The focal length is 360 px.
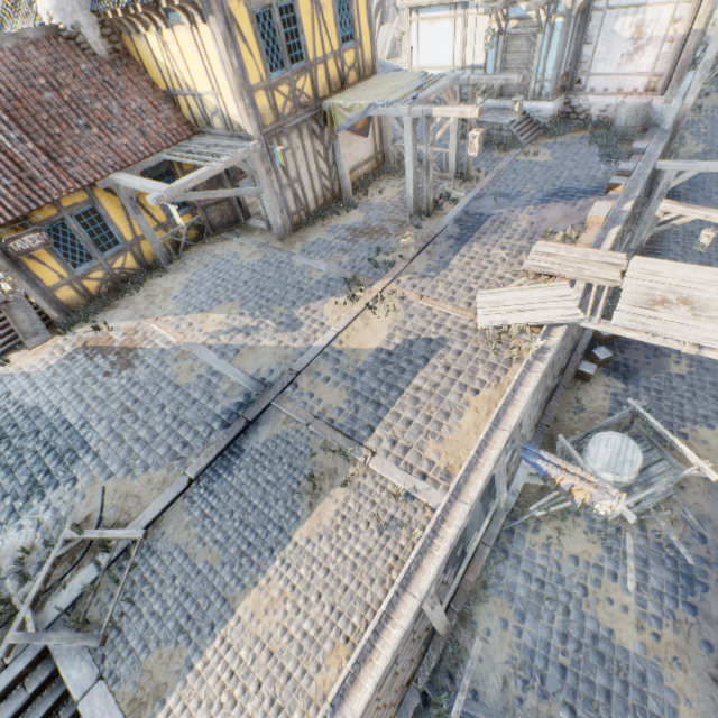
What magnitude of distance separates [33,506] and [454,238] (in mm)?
11481

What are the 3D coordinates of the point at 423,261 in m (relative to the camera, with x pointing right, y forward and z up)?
(1.78, 9.91, 2.68)

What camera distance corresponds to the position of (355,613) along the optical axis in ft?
16.1

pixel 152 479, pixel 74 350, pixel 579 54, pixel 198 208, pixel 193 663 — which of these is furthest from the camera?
pixel 579 54

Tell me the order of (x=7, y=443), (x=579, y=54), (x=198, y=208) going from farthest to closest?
1. (x=579, y=54)
2. (x=198, y=208)
3. (x=7, y=443)

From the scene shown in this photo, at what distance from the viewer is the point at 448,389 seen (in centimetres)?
703

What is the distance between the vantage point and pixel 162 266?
38.3 feet

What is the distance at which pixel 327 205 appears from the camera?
1275cm

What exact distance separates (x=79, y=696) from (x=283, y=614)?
279 cm

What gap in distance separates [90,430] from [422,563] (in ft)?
23.9

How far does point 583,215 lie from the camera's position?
1023 centimetres

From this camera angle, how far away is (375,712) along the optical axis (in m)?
5.37

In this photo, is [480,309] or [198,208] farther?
[198,208]

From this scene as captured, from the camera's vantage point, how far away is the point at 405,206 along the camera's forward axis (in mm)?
12125

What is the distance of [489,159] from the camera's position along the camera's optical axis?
44.5ft

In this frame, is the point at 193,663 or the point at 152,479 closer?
the point at 193,663

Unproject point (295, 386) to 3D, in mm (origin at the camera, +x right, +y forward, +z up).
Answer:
(-1352, 7660, -586)

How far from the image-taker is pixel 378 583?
5.08m

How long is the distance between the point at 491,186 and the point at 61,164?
12.5m

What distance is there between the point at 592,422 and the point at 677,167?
28.3ft

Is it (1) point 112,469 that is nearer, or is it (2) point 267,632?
(2) point 267,632

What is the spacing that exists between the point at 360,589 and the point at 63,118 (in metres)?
13.1

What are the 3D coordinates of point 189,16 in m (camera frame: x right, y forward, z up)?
(-3.91, 8.27, 7.89)
